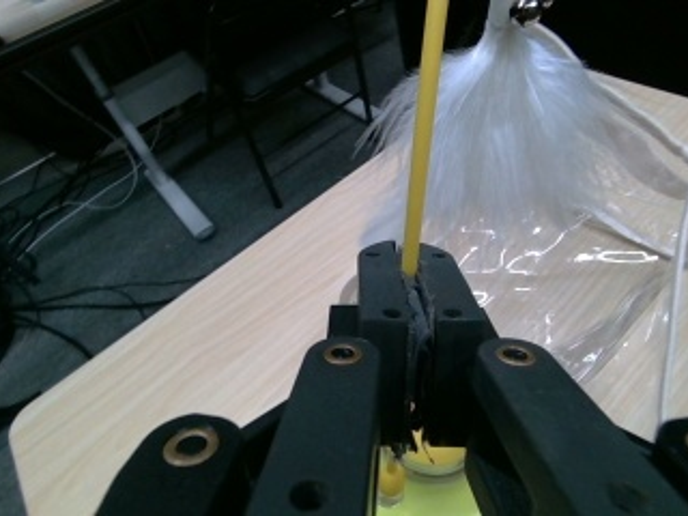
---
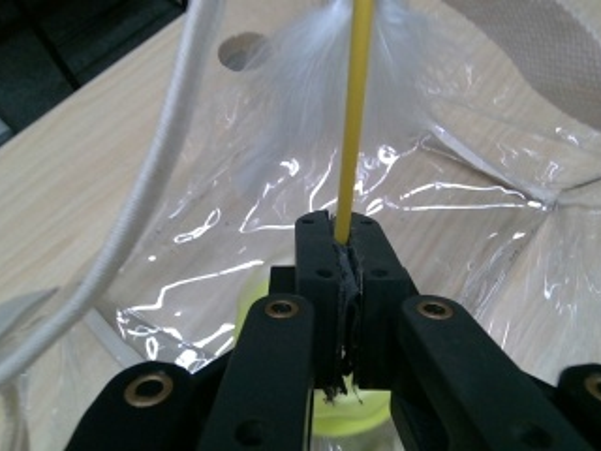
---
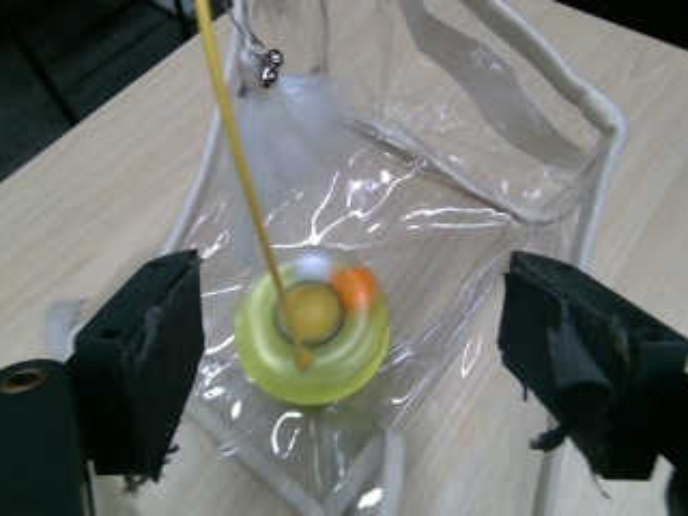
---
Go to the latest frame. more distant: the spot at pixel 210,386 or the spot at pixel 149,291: the spot at pixel 210,386
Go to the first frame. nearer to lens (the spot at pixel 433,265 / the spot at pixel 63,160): the spot at pixel 433,265
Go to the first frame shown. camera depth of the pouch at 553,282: 429 mm
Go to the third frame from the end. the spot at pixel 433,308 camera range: 85 mm
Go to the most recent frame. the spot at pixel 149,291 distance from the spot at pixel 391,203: 283 mm
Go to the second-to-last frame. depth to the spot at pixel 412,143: 299 mm
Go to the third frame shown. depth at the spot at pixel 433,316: 309 mm
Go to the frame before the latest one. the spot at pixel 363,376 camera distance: 85 mm
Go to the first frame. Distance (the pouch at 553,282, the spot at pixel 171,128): 1874 mm
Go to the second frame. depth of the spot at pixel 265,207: 281 mm
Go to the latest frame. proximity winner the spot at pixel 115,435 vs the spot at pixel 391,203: the spot at pixel 115,435
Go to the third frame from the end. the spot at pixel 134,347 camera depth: 493 mm
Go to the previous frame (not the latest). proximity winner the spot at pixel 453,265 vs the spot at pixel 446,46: the spot at pixel 453,265
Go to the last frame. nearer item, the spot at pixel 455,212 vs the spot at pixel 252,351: the spot at pixel 252,351
